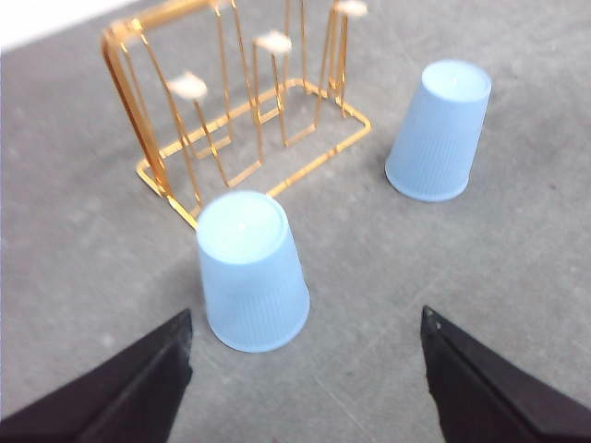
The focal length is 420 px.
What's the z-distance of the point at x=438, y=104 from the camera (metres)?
0.346
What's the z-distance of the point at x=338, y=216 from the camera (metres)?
0.402
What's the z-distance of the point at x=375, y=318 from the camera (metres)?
0.338
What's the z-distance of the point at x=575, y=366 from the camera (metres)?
0.312
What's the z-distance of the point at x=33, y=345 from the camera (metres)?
0.327
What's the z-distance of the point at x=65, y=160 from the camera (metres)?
0.451
